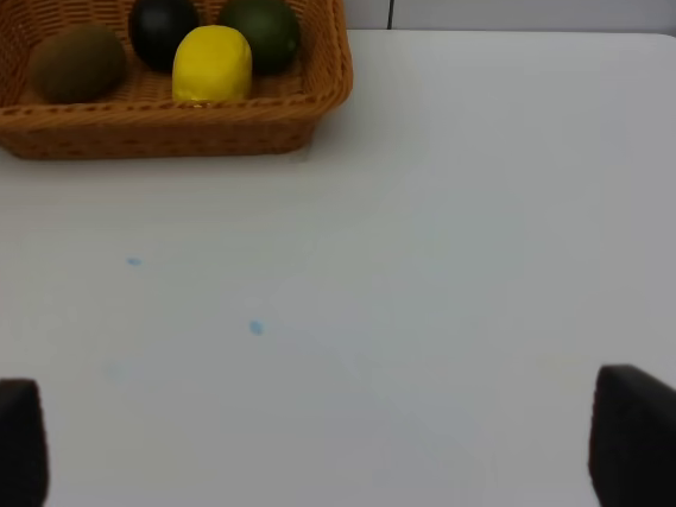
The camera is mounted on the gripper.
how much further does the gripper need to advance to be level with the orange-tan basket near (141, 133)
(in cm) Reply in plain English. Around 39.4 cm forward.
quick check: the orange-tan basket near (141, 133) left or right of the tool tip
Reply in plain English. Left, as far as I can tell.
